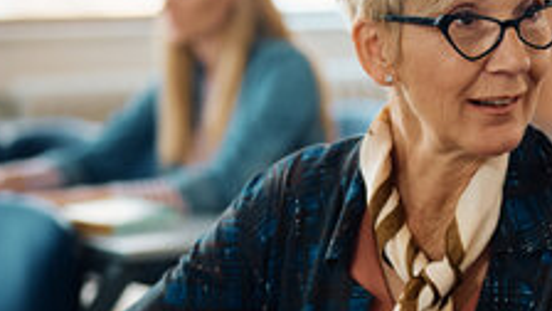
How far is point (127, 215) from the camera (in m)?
3.332
